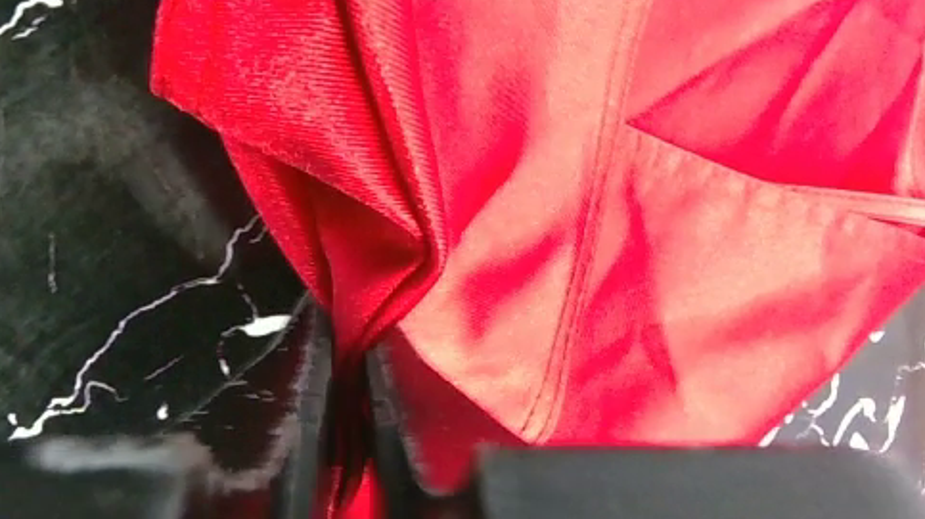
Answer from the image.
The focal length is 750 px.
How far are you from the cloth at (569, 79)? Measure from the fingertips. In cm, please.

8.1

